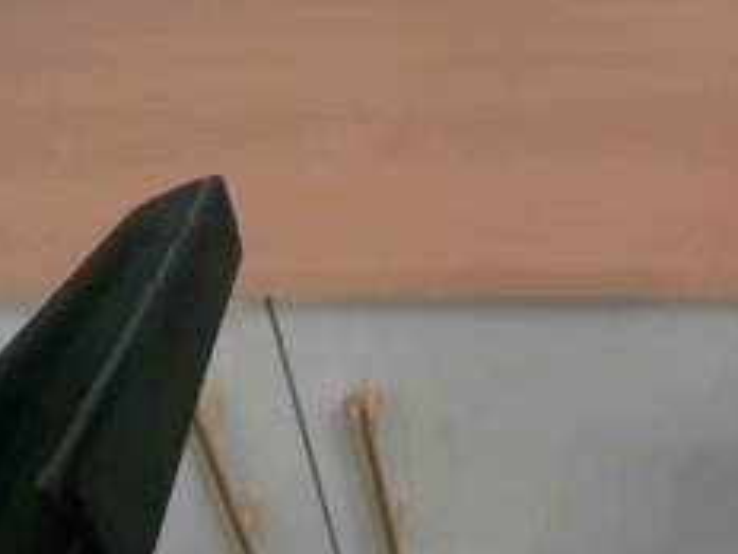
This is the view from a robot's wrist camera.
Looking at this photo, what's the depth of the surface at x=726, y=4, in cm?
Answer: 57.6 cm
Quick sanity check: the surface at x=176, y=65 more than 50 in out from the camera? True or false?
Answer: false
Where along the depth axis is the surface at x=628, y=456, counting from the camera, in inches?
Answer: 20.9 in
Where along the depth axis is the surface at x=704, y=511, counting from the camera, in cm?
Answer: 55.8 cm
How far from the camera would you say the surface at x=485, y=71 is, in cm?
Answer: 54.6 cm
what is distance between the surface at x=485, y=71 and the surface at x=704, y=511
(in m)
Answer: 0.269 m
